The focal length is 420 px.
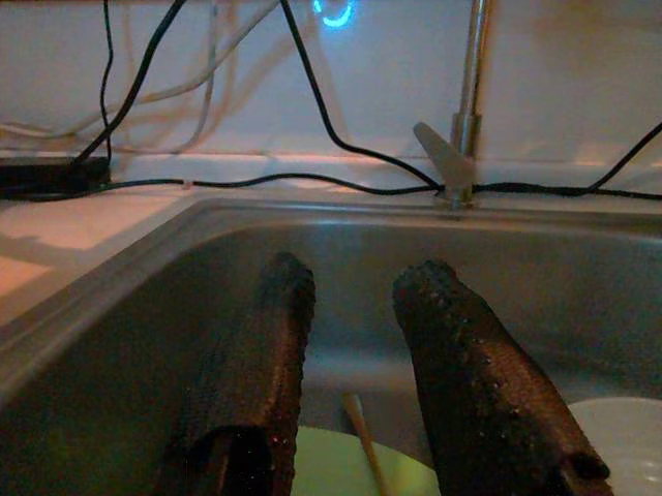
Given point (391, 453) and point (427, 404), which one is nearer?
point (427, 404)

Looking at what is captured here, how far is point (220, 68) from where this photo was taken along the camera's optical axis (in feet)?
1.440

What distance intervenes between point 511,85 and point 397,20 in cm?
13.3

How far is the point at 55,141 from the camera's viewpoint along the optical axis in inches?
19.19

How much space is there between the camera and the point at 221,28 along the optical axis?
1.408 ft

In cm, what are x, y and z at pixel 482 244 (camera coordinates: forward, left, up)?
(38.2, -14.1, -0.1)

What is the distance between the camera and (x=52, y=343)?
203 millimetres

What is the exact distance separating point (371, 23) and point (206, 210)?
249 millimetres

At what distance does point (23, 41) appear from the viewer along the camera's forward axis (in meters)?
0.459

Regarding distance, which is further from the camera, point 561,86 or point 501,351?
point 561,86

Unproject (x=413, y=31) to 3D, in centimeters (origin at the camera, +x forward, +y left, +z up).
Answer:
(41.0, -8.3, 21.0)

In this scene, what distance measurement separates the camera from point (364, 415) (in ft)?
1.235

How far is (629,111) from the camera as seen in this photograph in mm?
418

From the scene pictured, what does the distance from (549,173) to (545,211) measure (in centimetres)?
7.1

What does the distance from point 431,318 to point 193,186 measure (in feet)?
1.442

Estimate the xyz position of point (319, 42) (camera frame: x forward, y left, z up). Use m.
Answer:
(0.425, 0.011, 0.206)

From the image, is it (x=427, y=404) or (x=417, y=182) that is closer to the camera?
(x=427, y=404)

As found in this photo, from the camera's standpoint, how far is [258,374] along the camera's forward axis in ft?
0.206

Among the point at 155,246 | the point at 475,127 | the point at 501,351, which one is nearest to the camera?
the point at 501,351

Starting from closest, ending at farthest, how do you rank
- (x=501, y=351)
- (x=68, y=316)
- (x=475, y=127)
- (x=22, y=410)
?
(x=501, y=351)
(x=22, y=410)
(x=68, y=316)
(x=475, y=127)

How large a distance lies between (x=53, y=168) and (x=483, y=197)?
469 millimetres

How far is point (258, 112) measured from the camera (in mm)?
458

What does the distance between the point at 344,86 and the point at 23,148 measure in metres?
0.393
